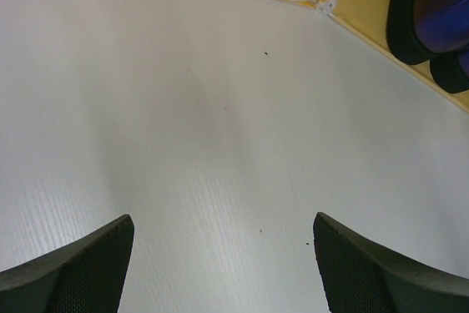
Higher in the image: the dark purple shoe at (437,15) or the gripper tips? the dark purple shoe at (437,15)
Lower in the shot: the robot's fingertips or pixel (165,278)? pixel (165,278)
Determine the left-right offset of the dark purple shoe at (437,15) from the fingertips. right: 23.7 centimeters
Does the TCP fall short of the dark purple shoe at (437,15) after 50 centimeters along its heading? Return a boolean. false
